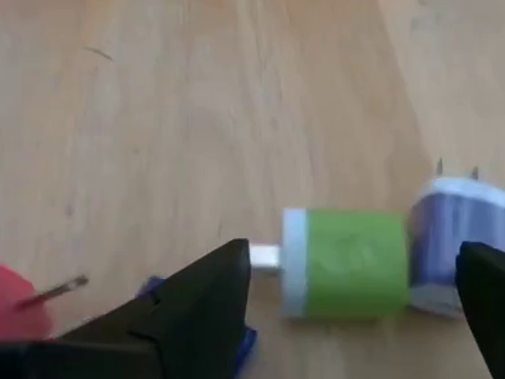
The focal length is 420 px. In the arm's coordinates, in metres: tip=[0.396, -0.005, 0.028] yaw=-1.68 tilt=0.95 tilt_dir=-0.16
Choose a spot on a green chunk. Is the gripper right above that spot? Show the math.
Green chunk: pixel (345, 265)
Going straight down, the gripper lands at: (351, 254)
Error right in the image ~ -0.002 m
Error up in the image ~ -0.003 m
Image right, in the arm's axes = (cos(yaw), sin(yaw)) = (cos(-1.68), sin(-1.68)) = (-0.109, -0.994)
Image up, in the arm's axes = (-sin(yaw), cos(yaw)) = (0.994, -0.109)
Move = error right * image right + error up * image up = -0.002 * (-0.109, -0.994) + (-0.003) * (0.994, -0.109) = (-0.003, 0.002) m
Goal = tip + move = (0.396, -0.005) + (-0.003, 0.002) = (0.393, -0.003) m
Distance to move = sqrt((-0.003)**2 + 0.002**2) = 0.004 m
Lined up (within 0.02 m)? 0.004 < 0.02, so yes
